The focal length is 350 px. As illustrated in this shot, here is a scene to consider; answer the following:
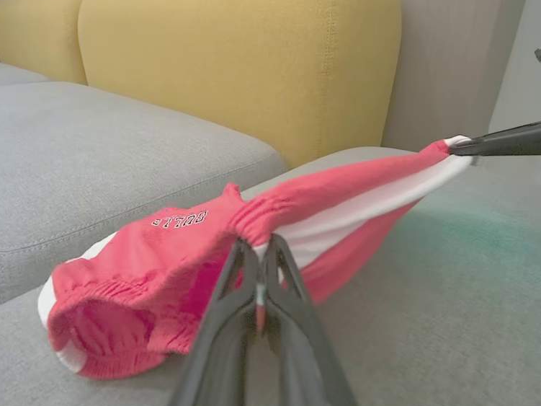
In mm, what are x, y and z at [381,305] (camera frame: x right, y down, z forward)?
(83, 77, 262)

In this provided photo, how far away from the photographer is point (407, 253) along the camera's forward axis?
32.4cm

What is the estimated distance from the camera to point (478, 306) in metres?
0.268

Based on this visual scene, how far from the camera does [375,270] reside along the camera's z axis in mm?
299

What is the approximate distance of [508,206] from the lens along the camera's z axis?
435 millimetres

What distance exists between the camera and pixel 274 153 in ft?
2.389

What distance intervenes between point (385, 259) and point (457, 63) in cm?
67.6

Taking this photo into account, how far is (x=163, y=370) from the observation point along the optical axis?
207 mm

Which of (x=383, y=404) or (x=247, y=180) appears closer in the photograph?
(x=383, y=404)

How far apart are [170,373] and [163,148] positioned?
1.561 ft

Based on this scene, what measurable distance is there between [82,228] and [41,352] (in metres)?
0.252

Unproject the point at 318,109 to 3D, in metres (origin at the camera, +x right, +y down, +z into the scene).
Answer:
(0.095, -0.186, 0.716)

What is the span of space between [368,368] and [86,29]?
1456 millimetres

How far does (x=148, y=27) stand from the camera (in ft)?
3.252

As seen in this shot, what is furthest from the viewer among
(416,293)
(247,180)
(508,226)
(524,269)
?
(247,180)

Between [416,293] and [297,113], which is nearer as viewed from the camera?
[416,293]

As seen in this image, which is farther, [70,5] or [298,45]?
[70,5]

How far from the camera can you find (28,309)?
0.262 meters

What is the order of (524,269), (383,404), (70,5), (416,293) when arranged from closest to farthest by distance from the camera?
(383,404) < (416,293) < (524,269) < (70,5)

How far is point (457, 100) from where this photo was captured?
2.690 feet

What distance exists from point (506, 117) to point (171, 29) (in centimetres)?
93.3

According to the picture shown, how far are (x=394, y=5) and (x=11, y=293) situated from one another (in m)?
0.860

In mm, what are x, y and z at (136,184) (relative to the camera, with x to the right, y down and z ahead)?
(-199, -28, 520)
